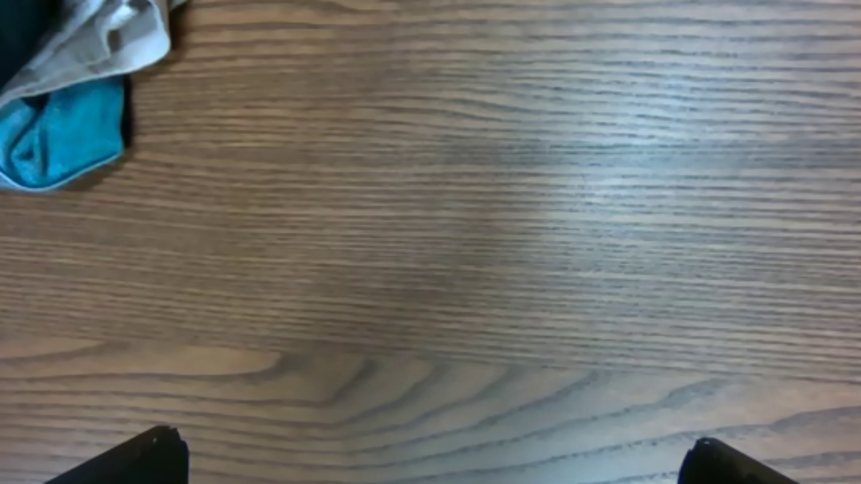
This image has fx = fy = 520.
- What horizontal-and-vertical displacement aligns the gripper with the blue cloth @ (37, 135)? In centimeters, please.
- Left by 16.0cm / up by 3.0cm.
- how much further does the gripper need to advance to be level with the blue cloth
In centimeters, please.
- 13.9cm.
